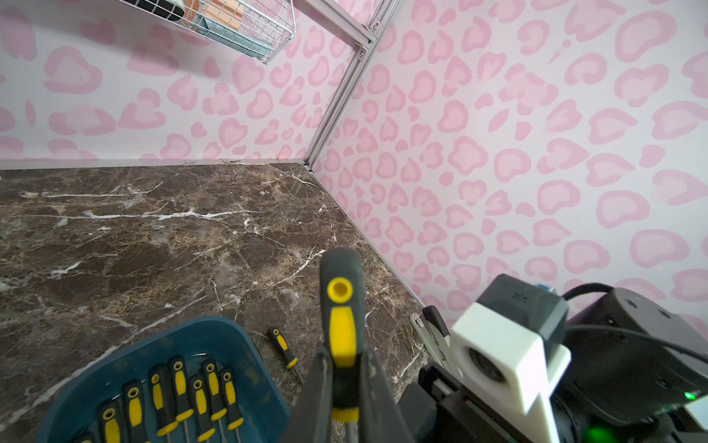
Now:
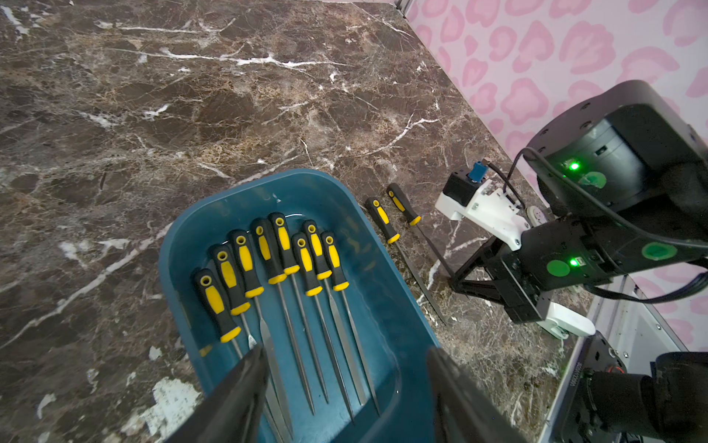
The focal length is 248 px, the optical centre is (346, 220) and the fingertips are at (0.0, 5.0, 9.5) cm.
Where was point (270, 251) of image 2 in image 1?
[163, 398]
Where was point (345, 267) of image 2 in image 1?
[241, 402]
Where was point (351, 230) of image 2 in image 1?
[249, 362]
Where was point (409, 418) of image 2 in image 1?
out of view
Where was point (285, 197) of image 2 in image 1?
[187, 340]
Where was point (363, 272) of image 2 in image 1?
[259, 405]
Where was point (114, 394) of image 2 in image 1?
out of view
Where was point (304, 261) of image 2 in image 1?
[199, 403]
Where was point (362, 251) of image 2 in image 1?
[259, 382]
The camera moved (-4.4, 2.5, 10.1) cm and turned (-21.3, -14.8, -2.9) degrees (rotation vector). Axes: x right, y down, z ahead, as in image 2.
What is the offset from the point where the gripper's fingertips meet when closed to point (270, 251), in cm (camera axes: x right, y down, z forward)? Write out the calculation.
In image 1: (163, 398)
Lens distortion: small, but non-square pixels can throw off triangulation
Depth: about 24.1 cm
Right of the camera: about -7.3 cm
Down from the camera: about 2.8 cm
Offset = (right, down, depth) - fingertips = (-7.3, 2.8, 24.1) - (0.0, 5.0, 9.5) = (-7.3, -2.2, 14.6) cm
Is that point where the fingertips would close? no
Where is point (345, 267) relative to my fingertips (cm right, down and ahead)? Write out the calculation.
In image 1: (241, 402)
Lens distortion: small
With the camera's turn undone = (241, 402) rotated by (21.3, 14.8, 2.9) degrees = (316, 277)
Disparity in x = 316 - 345 = -29 px
Pixels from centre = 316 - 346 = -30 px
Depth = (focal length * move right - pixels from centre * move ahead) / disparity = (248 * (-4.4) - (-30) * 10.1) / (-29) = (-1091.2 - (-303)) / (-29) = -788.2 / (-29) = 27.2 cm
Right of the camera: about -0.1 cm
Down from the camera: about 4.8 cm
Offset = (right, down, depth) - fingertips = (-0.1, 4.8, 27.2) - (0.0, 5.0, 9.5) = (-0.1, -0.2, 17.7) cm
Is that point where the fingertips would close? no
